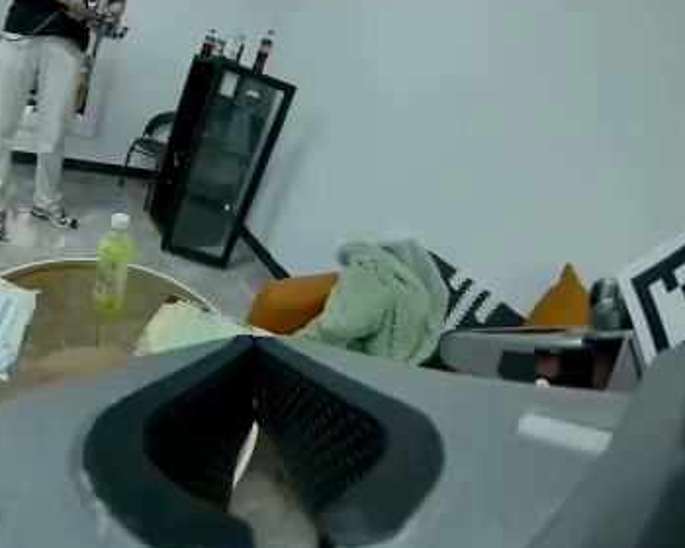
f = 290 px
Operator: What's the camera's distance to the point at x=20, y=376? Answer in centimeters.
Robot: 29.2 centimeters.
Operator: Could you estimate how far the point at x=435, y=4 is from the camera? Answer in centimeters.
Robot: 94.9 centimeters.
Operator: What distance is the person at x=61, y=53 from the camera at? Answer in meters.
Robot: 0.611 meters.
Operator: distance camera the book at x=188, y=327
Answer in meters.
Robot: 0.541 meters.
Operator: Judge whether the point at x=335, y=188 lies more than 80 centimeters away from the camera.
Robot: Yes.
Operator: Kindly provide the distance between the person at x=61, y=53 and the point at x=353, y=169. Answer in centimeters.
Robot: 143.3 centimeters.
